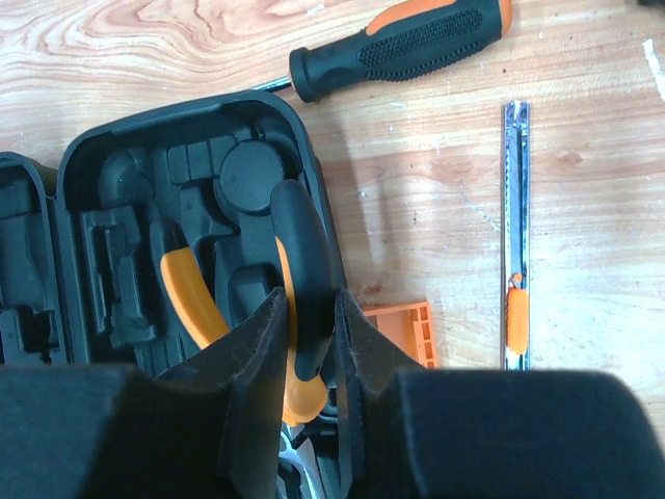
Prompt: What's the depth of the surface at [339, 208] in this frame?
[A] 85 cm
[B] 42 cm
[C] 21 cm
Response: C

Prompt: What's the depth of the surface at [441, 145] in this frame?
[A] 39 cm
[B] 19 cm
Response: B

Prompt: What's the depth of the surface at [499, 242] in this frame?
[A] 9 cm
[B] 37 cm
[C] 19 cm
Response: C

